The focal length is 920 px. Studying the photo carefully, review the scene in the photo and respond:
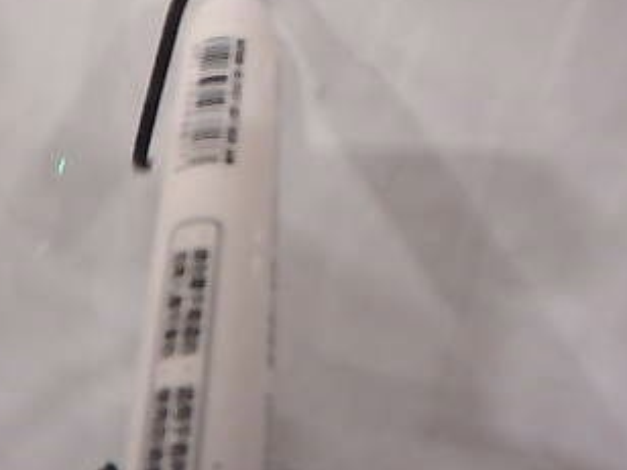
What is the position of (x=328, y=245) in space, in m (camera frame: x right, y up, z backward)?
(0.003, -0.002, -0.178)

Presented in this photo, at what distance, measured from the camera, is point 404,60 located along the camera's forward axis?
157mm

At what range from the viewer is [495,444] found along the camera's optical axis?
7.41 inches

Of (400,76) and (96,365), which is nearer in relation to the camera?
(400,76)

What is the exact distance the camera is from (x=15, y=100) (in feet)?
0.606

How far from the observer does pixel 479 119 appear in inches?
6.22

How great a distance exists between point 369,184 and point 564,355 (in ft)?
0.155

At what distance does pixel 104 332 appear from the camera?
206mm

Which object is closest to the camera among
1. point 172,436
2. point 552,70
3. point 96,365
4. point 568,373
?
point 172,436

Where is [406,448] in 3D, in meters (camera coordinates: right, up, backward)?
(0.019, -0.043, -0.195)

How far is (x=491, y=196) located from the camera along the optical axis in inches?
6.45

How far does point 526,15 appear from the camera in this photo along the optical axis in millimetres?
148

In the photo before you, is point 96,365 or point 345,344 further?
point 96,365

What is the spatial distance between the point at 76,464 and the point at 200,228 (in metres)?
0.140

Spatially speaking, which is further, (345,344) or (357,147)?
(345,344)

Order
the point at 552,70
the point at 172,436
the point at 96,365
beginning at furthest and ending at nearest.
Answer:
the point at 96,365
the point at 552,70
the point at 172,436

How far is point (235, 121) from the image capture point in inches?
4.58

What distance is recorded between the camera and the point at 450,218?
16.8 centimetres

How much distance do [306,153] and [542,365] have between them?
0.059 meters

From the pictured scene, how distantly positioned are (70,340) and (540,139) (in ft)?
0.375

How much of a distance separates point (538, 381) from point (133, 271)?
0.275 ft

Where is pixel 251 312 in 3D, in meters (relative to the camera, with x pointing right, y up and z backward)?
(-0.007, -0.009, -0.105)
